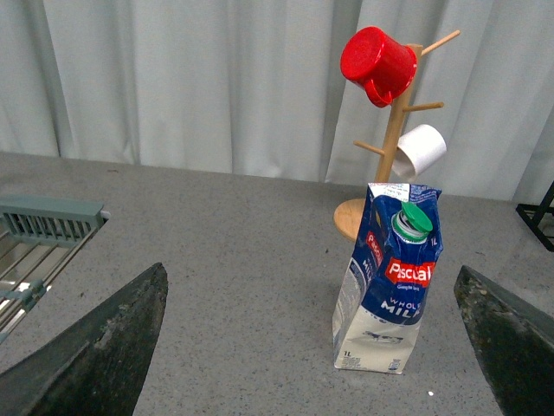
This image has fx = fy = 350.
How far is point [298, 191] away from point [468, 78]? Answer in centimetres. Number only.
35.3
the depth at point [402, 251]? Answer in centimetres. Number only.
27.5
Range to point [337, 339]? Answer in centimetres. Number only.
38.5
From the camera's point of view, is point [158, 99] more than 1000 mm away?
Nope
